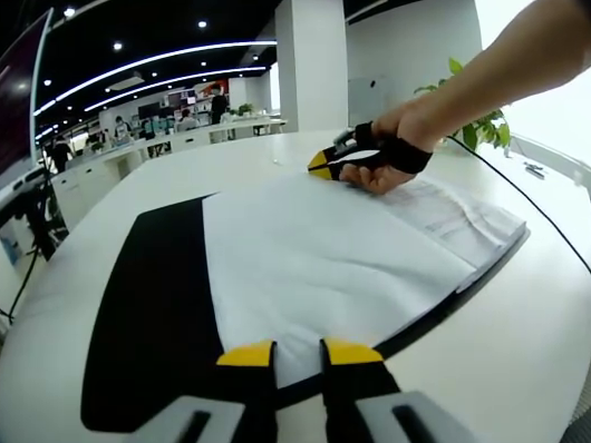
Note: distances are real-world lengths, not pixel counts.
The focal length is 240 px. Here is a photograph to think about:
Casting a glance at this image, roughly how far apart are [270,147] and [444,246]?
623mm

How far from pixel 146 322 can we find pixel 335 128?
124.66 inches

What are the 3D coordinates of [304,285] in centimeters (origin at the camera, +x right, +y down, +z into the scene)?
(0.7, 4.5, 16.0)

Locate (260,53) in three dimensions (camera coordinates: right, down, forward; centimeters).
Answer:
(-98.3, -470.8, 528.5)

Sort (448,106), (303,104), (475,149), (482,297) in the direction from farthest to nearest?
1. (303,104)
2. (475,149)
3. (448,106)
4. (482,297)

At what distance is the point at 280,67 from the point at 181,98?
2.660 m

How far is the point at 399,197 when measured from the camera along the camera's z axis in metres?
0.274

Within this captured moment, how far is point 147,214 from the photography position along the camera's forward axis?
31.0cm

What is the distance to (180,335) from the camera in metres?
0.126

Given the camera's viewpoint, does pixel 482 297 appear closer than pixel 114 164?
Yes

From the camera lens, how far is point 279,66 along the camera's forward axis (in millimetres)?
2749

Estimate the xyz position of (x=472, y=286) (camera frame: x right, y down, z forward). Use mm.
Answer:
(142, 50, 144)

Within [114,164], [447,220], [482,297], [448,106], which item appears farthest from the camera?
[114,164]

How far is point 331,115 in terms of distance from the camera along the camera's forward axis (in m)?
2.831

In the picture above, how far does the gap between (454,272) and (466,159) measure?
0.651m

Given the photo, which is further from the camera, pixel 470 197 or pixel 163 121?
pixel 163 121

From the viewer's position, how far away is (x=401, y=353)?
10.8 cm

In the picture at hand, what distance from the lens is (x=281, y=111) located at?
9.922ft

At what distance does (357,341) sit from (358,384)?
49mm

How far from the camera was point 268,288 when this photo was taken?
6.28 inches

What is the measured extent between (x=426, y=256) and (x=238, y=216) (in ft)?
0.665

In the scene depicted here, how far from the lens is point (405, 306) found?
0.427 ft

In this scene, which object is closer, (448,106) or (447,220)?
(448,106)
